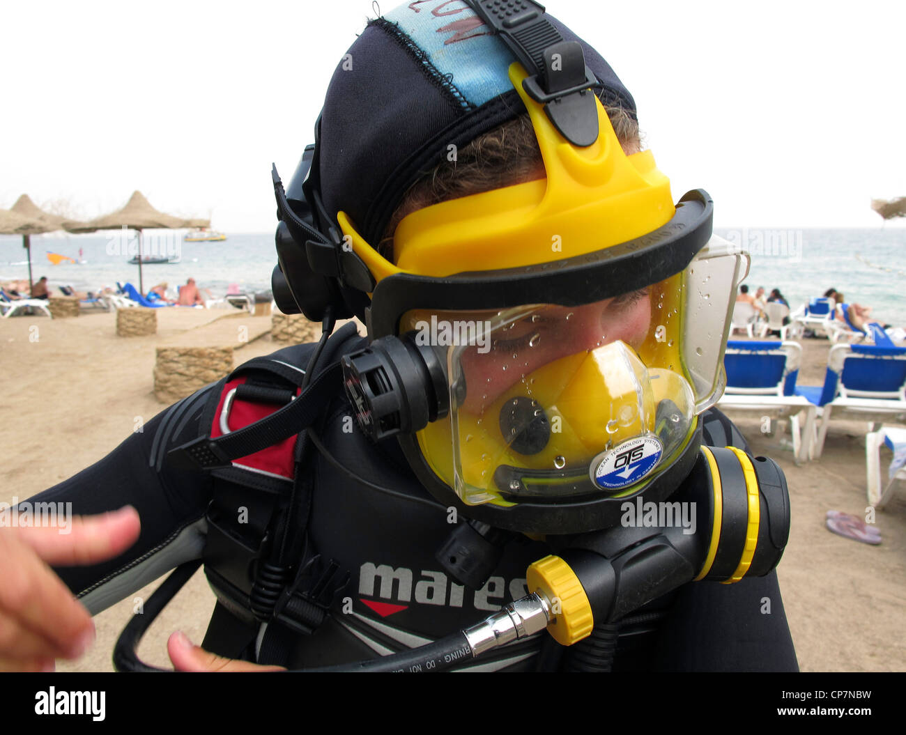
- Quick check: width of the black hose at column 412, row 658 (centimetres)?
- The true width of the black hose at column 412, row 658 is 1.1cm.
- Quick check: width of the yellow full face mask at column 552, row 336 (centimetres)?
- The true width of the yellow full face mask at column 552, row 336 is 21.8cm.
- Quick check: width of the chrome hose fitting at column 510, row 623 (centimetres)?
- The true width of the chrome hose fitting at column 510, row 623 is 1.7cm.
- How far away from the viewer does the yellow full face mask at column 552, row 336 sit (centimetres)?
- Measured from the camera, the yellow full face mask at column 552, row 336 is 40.2cm away.
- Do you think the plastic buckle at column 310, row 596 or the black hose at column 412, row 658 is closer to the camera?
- In the comparison between the plastic buckle at column 310, row 596 and the black hose at column 412, row 658, the closer to the camera is the black hose.
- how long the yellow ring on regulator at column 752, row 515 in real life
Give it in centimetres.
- In real life, the yellow ring on regulator at column 752, row 515 is about 7.0cm long.
